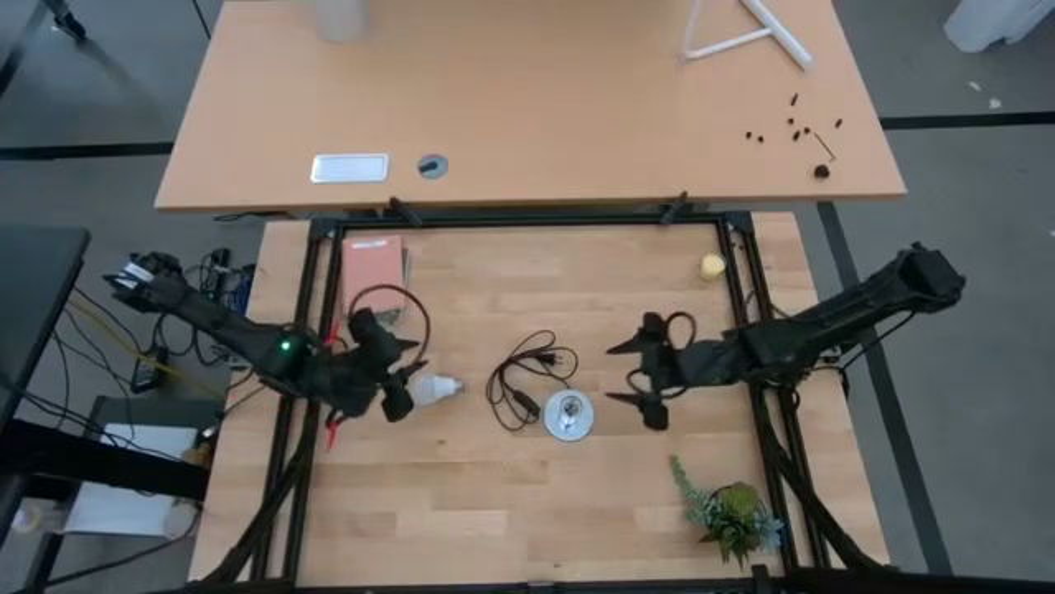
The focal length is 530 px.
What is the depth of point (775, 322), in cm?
76.5
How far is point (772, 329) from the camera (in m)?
0.765
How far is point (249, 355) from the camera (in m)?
0.710
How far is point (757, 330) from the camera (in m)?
0.773
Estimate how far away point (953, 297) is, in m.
0.709
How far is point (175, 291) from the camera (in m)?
0.711
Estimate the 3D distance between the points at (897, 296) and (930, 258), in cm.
9.3
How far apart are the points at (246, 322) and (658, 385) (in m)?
0.591
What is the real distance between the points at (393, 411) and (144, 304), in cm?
37.7
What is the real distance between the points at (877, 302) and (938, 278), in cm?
9.7
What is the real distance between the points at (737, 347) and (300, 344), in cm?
62.3
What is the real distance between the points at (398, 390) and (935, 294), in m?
0.779
